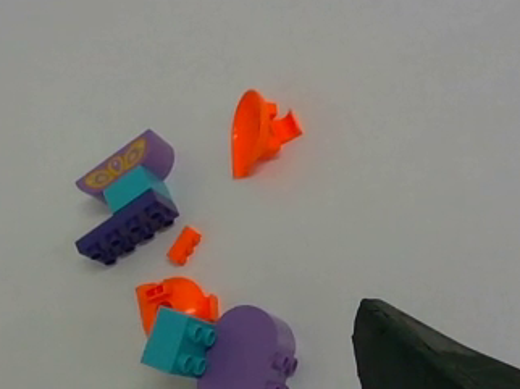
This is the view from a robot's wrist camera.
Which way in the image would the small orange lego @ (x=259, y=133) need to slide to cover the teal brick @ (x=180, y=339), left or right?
Left.
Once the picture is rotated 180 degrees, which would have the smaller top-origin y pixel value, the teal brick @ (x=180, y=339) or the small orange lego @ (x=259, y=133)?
The teal brick.
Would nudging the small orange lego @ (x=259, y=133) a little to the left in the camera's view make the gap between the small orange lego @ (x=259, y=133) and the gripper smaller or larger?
Smaller.
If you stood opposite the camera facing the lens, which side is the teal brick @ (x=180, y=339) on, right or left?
Right.
